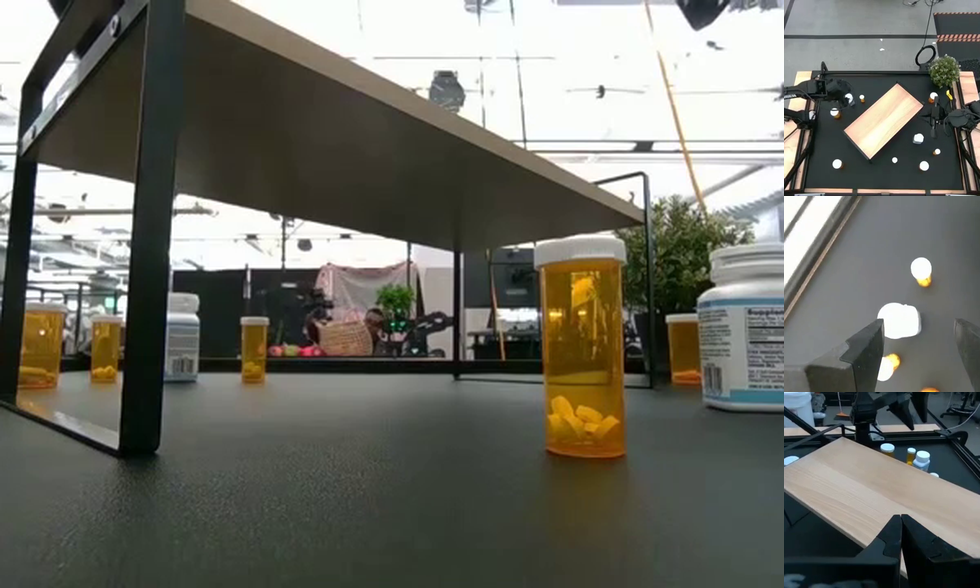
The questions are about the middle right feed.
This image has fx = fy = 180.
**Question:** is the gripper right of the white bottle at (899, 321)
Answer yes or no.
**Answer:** Yes.

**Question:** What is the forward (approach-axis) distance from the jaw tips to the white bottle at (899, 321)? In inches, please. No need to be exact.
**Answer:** Roughly 3 in ahead of the tips.

